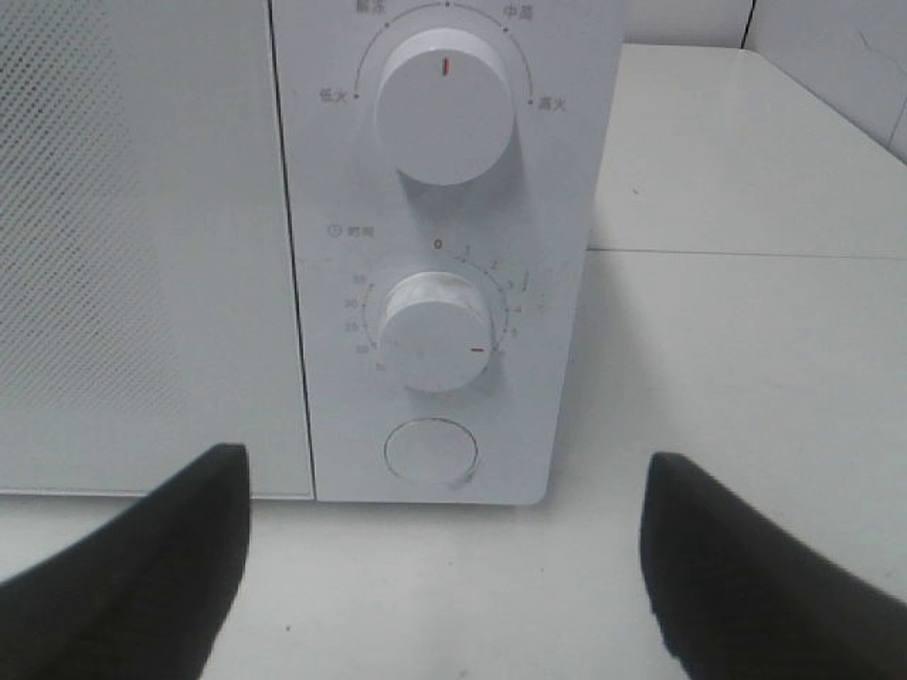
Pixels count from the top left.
To grasp the round door button @ (432, 452), the gripper must open about 1.4 inches.
From the look of it, the round door button @ (432, 452) is 10.6 inches from the camera.
